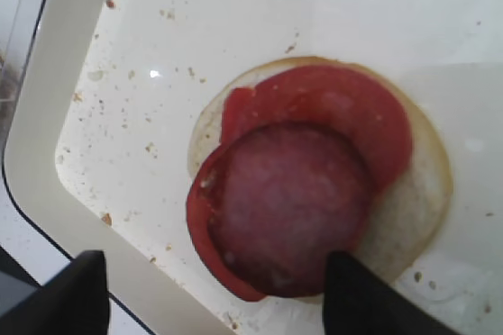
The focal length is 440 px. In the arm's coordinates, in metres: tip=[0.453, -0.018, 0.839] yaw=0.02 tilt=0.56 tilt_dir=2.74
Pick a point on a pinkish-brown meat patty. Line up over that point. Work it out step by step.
Pinkish-brown meat patty: pixel (291, 204)
Going straight down, the gripper lands at: (260, 252)
Gap right in the image ~ 0.010 m
Gap up in the image ~ 0.017 m
Image right, in the arm's axes = (cos(yaw), sin(yaw)) = (cos(0.02), sin(0.02)) = (1.000, 0.020)
Image up, in the arm's axes = (-sin(yaw), cos(yaw)) = (-0.020, 1.000)
Move = gap right * image right + gap up * image up = 0.010 * (1.000, 0.020) + 0.017 * (-0.020, 1.000) = (0.010, 0.017) m
Goal = tip + move = (0.453, -0.018) + (0.010, 0.017) = (0.463, -0.001) m
Length of the move = sqrt(0.010**2 + 0.017**2) = 0.01972 m
Lined up before the move (within 0.02 m)? 0.01972 < 0.02, so yes
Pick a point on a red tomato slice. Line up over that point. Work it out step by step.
Red tomato slice: pixel (350, 104)
Going straight down, the gripper lands at: (260, 252)
Gap right in the image ~ 0.024 m
Gap up in the image ~ 0.049 m
Image right, in the arm's axes = (cos(yaw), sin(yaw)) = (cos(0.02), sin(0.02)) = (1.000, 0.020)
Image up, in the arm's axes = (-sin(yaw), cos(yaw)) = (-0.020, 1.000)
Move = gap right * image right + gap up * image up = 0.024 * (1.000, 0.020) + 0.049 * (-0.020, 1.000) = (0.023, 0.049) m
Goal = tip + move = (0.453, -0.018) + (0.023, 0.049) = (0.476, 0.031) m
Length of the move = sqrt(0.023**2 + 0.049**2) = 0.054 m
Lined up before the move (within 0.02 m)? 0.054 >= 0.02, so no
